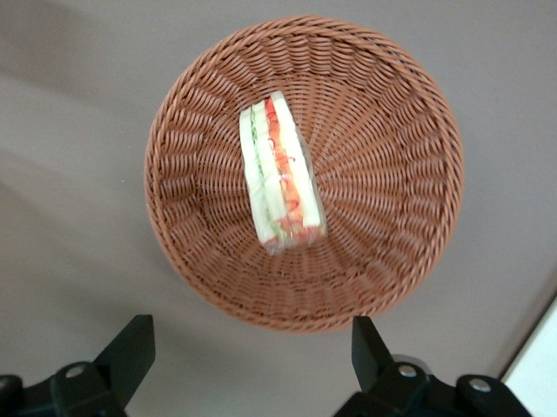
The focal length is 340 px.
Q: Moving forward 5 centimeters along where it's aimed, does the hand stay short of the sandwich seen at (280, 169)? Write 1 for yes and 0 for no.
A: 1
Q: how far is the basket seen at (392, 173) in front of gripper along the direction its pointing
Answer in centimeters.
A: Around 19.0 centimeters forward.
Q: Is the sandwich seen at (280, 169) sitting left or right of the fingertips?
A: For the sandwich seen at (280, 169), it's right.
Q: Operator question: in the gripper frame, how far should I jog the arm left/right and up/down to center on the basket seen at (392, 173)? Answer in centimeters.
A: Move the gripper 12.6 centimeters to the right and 6.2 centimeters up.
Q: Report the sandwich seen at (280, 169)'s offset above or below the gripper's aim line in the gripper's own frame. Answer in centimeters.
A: You'd move 6.9 centimeters up.
